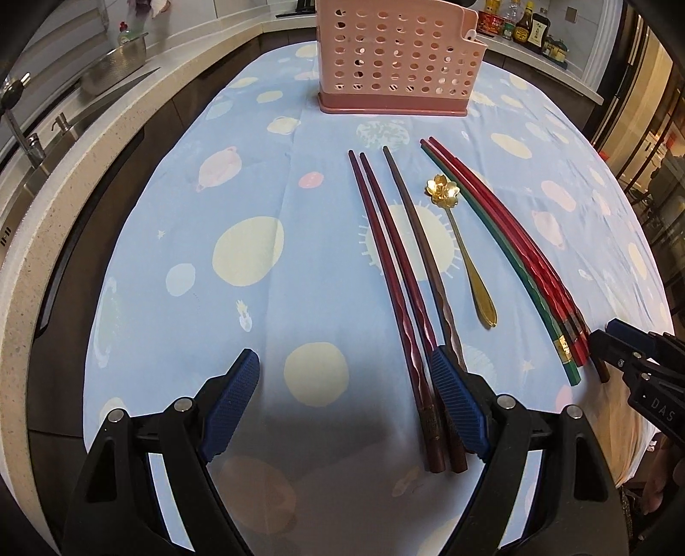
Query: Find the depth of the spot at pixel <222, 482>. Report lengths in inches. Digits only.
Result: 3.9
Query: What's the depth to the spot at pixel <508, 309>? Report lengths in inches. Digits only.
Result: 5.8
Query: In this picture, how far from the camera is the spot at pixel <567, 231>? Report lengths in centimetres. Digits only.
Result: 17.9
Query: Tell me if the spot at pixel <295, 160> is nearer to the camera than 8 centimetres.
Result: No
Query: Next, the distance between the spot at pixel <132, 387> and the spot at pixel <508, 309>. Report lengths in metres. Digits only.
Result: 0.252
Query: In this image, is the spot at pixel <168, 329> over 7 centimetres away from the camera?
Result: Yes
